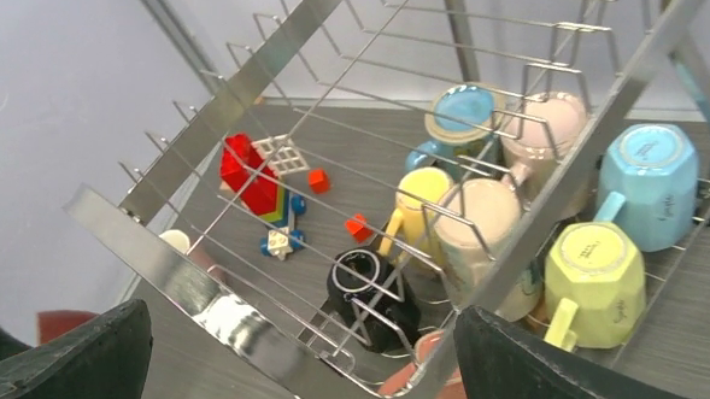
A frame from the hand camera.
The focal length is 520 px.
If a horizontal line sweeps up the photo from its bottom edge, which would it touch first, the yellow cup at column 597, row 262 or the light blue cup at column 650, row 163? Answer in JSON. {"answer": "the yellow cup"}
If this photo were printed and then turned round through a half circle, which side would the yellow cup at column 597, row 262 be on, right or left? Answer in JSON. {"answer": "left"}
